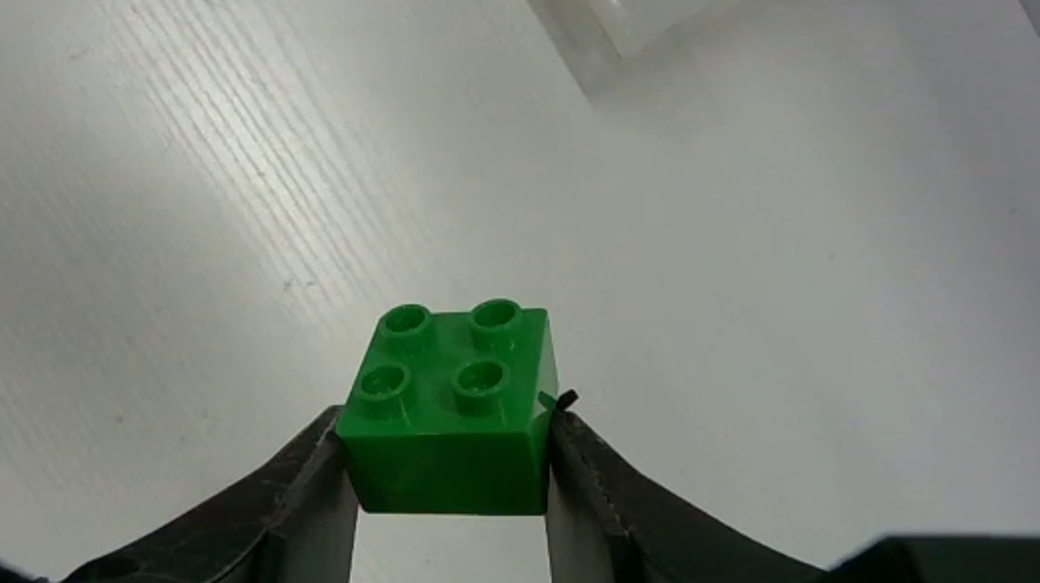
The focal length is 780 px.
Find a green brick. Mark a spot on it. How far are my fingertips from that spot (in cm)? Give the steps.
Where the fingertips would meet: pixel (448, 426), depth ≈ 14.9 cm
Green brick: pixel (451, 398), depth ≈ 12.1 cm
Ahead = object depth − fingertip depth = 12.1 − 14.9 = -2.8 cm
Right of the fingertips ≈ 0.1 cm
Down from the fingertips ≈ -0.8 cm
Distance = √(ahead² + right² + down²) = √((-2.8)² + 0.1² + (-0.8)²) = 2.9 cm
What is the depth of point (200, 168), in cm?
25.9
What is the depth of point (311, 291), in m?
0.266
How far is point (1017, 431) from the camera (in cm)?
37.4
